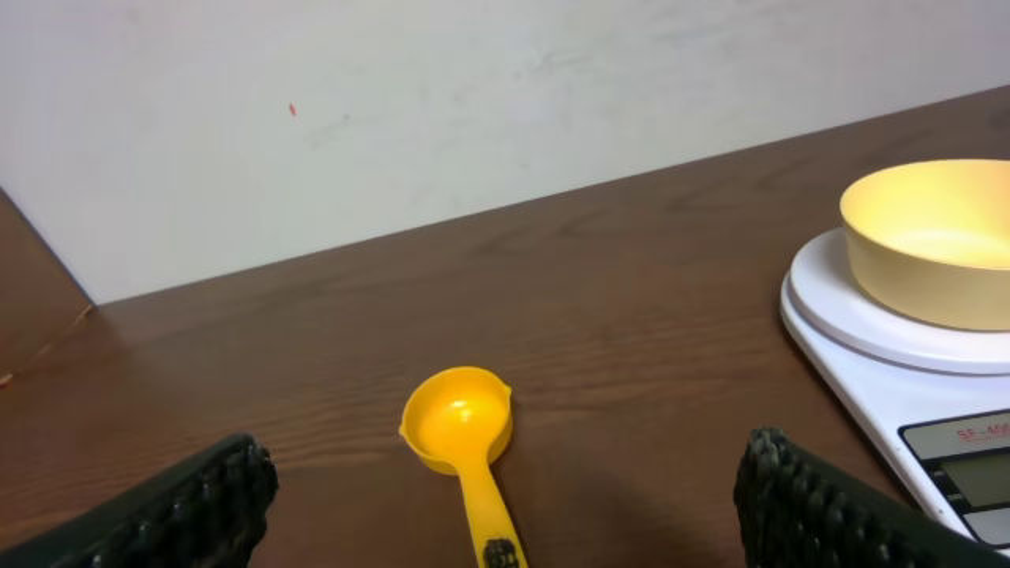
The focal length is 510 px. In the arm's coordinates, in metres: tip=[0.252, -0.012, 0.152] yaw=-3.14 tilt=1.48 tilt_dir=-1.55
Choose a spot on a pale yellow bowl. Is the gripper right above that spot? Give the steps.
Pale yellow bowl: at (933, 242)
Spot straight below the gripper: below the image
Gap right in the image ≈ 0.232 m
Gap up in the image ≈ 0.208 m
Image right, in the arm's axes = (cos(yaw), sin(yaw)) = (cos(-3.14), sin(-3.14)) = (-1.000, -0.002)
Image up, in the arm's axes = (-sin(yaw), cos(yaw)) = (0.002, -1.000)
Move = gap right · image right + gap up · image up = 0.232 · (-1.000, -0.002) + 0.208 · (0.002, -1.000) = (-0.232, -0.208) m
Target = tip + move = (0.252, -0.012) + (-0.232, -0.208) = (0.020, -0.220) m
Length of the move = √((-0.232)² + (-0.208)²) = 0.312 m
Lined up (within 0.02 m)? 0.312 ≥ 0.02, so no
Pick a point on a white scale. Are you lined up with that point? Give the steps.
White scale: at (884, 338)
Spot straight below the gripper: below the image
Gap right in the image ≈ 0.171 m
Gap up in the image ≈ 0.147 m
Image right, in the arm's axes = (cos(yaw), sin(yaw)) = (cos(-3.14), sin(-3.14)) = (-1.000, -0.002)
Image up, in the arm's axes = (-sin(yaw), cos(yaw)) = (0.002, -1.000)
Move = gap right · image right + gap up · image up = 0.171 · (-1.000, -0.002) + 0.147 · (0.002, -1.000) = (-0.171, -0.147) m
Target = tip + move = (0.252, -0.012) + (-0.171, -0.147) = (0.081, -0.159) m
Length of the move = √((-0.171)² + (-0.147)²) = 0.225 m
Lined up (within 0.02 m)? 0.225 ≥ 0.02, so no
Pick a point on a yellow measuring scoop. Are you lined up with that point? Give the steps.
Yellow measuring scoop: at (461, 439)
Spot straight below the gripper: below the image
Gap right in the image ≈ -0.065 m
Gap up in the image ≈ 0.153 m
Image right, in the arm's axes = (cos(yaw), sin(yaw)) = (cos(-3.14), sin(-3.14)) = (-1.000, -0.002)
Image up, in the arm's axes = (-sin(yaw), cos(yaw)) = (0.002, -1.000)
Move = gap right · image right + gap up · image up = -0.065 · (-1.000, -0.002) + 0.153 · (0.002, -1.000) = (0.065, -0.153) m
Target = tip + move = (0.252, -0.012) + (0.065, -0.153) = (0.317, -0.165) m
Length of the move = √(0.065² + (-0.153)²) = 0.166 m
Lined up (within 0.02 m)? 0.166 ≥ 0.02, so no
